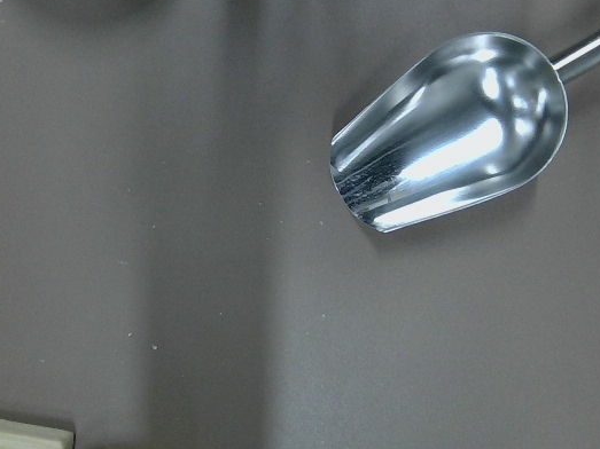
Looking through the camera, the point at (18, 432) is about 14.6 inches away.
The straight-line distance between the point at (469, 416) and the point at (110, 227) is 10.9 inches.
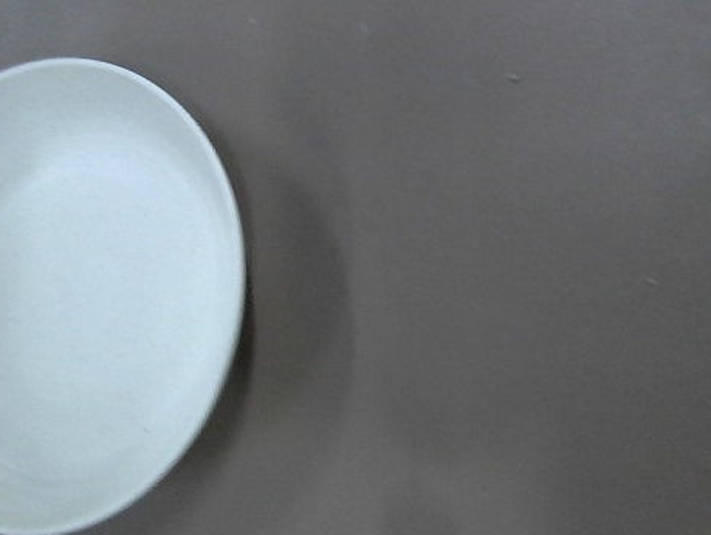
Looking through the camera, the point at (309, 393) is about 11.3 inches away.
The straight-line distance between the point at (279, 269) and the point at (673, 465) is 6.5 inches.
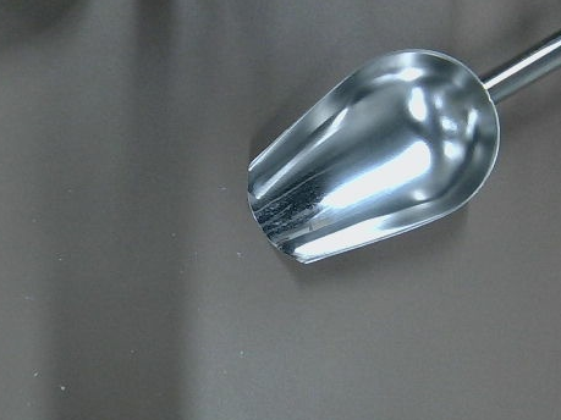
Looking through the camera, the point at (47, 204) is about 14.0 inches away.
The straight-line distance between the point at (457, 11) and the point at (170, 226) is 8.9 inches.
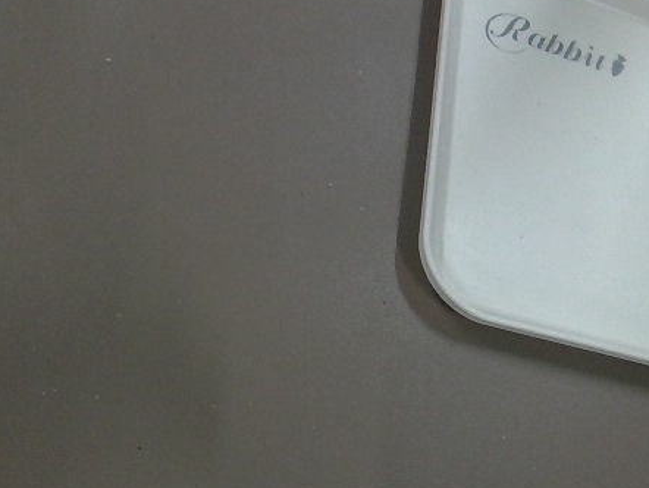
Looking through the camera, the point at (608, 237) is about 13.5 inches away.
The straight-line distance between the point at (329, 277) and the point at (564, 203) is 5.2 inches.
